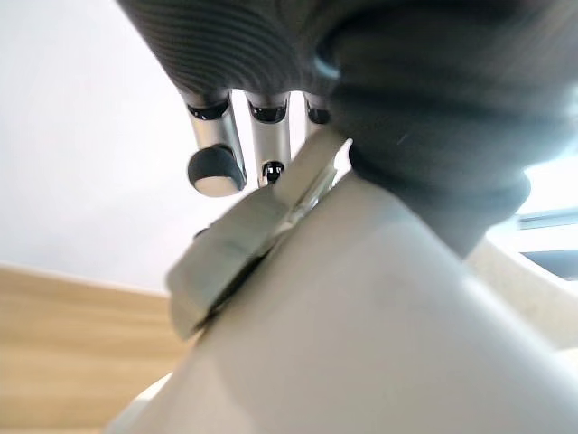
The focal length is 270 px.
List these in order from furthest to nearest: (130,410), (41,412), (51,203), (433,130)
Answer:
(51,203) → (41,412) → (130,410) → (433,130)

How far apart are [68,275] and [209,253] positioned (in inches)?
5.97

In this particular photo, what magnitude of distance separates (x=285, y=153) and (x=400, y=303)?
91 millimetres

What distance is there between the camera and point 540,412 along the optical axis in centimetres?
5.4

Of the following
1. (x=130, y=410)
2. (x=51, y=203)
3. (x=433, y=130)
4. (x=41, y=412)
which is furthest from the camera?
(x=51, y=203)

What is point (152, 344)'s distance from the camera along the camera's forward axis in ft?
0.46

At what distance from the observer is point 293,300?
0.06 m

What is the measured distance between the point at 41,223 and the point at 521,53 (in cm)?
21.9

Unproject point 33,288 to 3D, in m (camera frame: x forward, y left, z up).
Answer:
(0.117, 0.114, -0.028)

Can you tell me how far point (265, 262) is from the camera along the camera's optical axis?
6.9cm

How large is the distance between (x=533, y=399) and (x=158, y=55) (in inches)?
4.30

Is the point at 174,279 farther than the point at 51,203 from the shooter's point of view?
No

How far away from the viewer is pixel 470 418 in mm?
55

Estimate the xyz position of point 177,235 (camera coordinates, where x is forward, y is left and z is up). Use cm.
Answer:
(20.6, 9.1, -0.8)

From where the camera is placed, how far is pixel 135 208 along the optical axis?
7.52 inches

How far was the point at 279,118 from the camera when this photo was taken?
0.355 feet

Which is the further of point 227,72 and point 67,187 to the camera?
point 67,187

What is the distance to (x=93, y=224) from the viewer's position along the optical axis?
174 millimetres

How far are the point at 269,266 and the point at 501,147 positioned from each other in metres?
0.05

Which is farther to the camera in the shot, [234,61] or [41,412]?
[41,412]

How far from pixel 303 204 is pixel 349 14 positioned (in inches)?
1.61

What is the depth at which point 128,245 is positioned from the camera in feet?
0.61

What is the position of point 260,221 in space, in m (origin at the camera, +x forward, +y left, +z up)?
(0.070, 0.010, 0.001)
